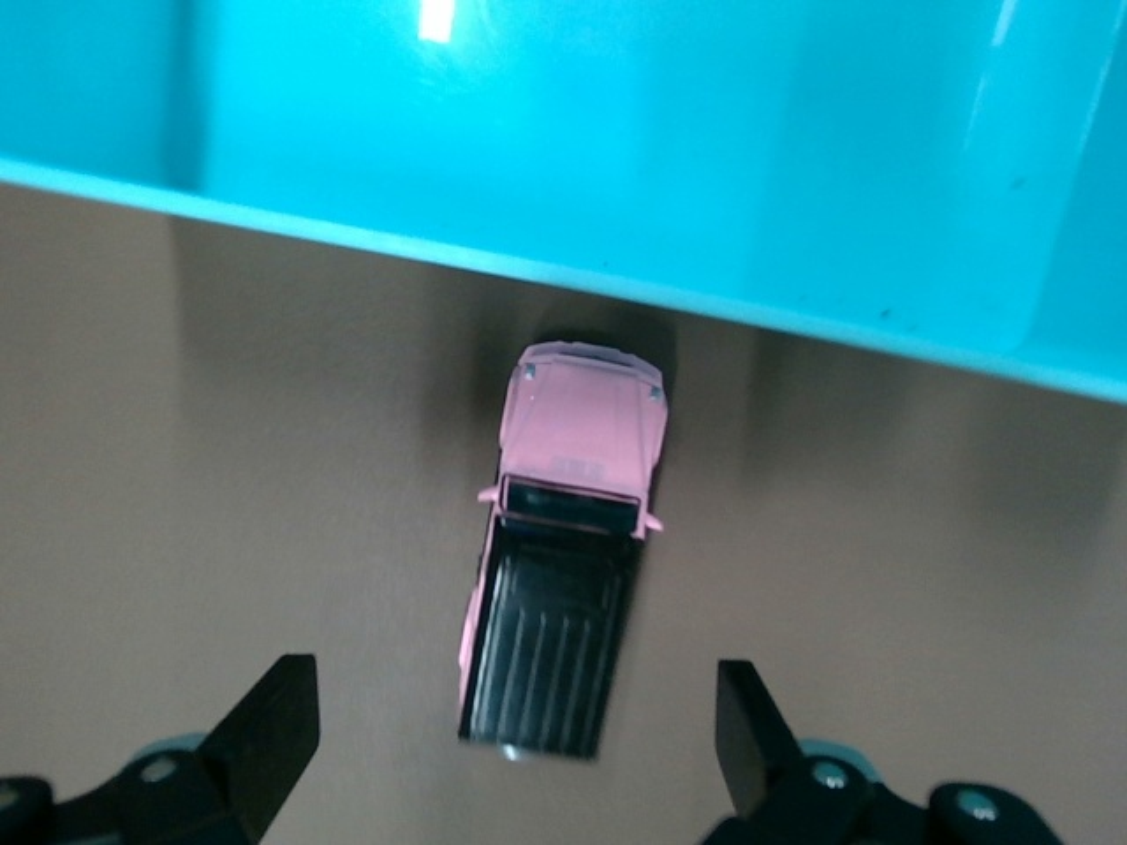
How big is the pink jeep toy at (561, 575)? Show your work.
Actual span ≈ 12.8 cm
Endpoints: (540, 750), (590, 345)
Apparent span = √((590 − 540)² + (750 − 345)²) = 408 px
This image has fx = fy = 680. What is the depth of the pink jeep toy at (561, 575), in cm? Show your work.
Distance from the camera = focal length × actual span ÷ apparent span = 680 × 12.8 ÷ 408 = 21.3 cm
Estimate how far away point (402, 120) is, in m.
0.21
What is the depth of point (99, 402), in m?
0.22
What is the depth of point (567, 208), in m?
0.22
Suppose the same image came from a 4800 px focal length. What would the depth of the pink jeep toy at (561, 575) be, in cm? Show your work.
Distance from the camera = focal length × actual span ÷ apparent span = 4800 × 12.8 ÷ 408 = 150.6 cm
